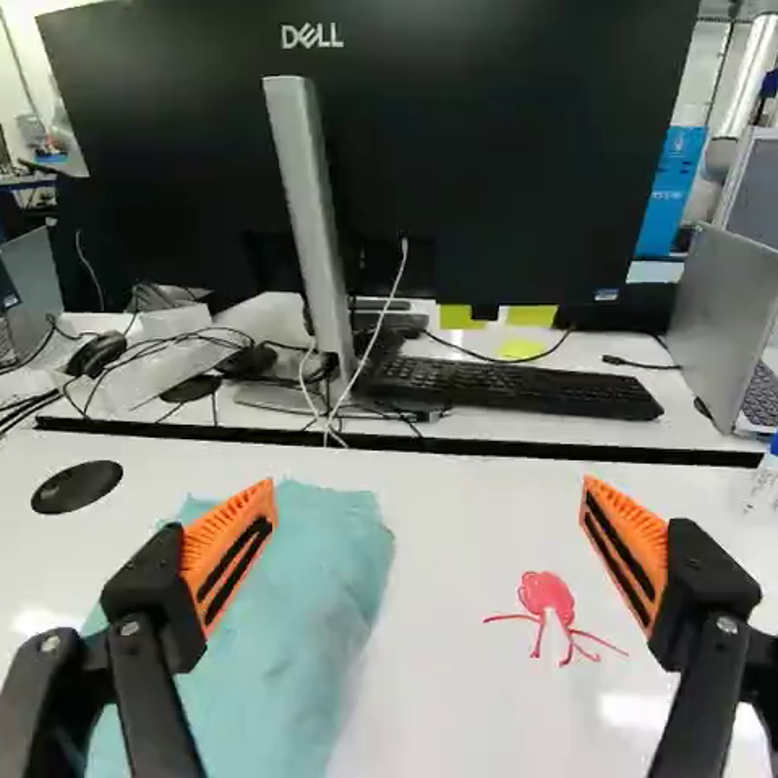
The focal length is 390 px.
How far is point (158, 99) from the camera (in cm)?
41.6
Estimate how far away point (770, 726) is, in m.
0.099
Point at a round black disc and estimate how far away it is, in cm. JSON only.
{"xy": [75, 487], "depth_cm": 44.1}
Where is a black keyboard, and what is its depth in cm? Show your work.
Position in the image: (438, 381)
Edge pixels: (369, 376), (653, 399)
Span in pixels = sqrt((653 - 369)^2 + (399 - 376)^2) = 285 px
Physical span: about 41.4 cm
Depth = focal length * physical span / span in pixels = 390 * 41.4 / 285 = 56.7 cm
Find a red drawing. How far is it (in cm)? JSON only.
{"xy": [543, 590], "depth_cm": 33.5}
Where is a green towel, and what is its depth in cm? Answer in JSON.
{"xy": [263, 692], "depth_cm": 24.6}
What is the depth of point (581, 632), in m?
0.305
